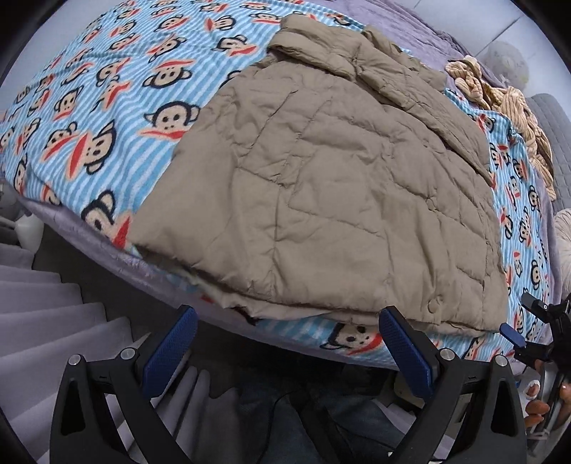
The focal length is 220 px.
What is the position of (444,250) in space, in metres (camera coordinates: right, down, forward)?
(0.179, 0.006, 0.206)

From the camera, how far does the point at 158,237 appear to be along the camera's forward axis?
0.441 feet

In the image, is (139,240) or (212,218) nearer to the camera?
(139,240)

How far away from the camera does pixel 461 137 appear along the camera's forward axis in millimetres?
295

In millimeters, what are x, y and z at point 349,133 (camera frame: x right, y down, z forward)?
(69, -123, 216)

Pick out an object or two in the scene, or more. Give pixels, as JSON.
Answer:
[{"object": "crumpled striped garment", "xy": [500, 96]}, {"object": "blue-striped fleece blanket", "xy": [107, 71]}, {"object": "pleated bed skirt", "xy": [54, 321]}]

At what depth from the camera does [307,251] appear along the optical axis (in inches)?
6.85

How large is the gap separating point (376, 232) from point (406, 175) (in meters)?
0.093

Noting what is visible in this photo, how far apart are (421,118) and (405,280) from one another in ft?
0.957

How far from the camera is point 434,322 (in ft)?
0.621

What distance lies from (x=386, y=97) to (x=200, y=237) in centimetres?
34.4

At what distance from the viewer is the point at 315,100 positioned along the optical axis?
21.9cm

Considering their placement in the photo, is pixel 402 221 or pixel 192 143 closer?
pixel 192 143

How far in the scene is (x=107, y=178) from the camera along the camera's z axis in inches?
6.30

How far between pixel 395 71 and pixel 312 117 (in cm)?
25.3

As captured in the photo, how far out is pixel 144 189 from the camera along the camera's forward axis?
171mm

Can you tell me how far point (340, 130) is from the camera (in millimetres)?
215

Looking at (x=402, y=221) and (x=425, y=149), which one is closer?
(x=402, y=221)
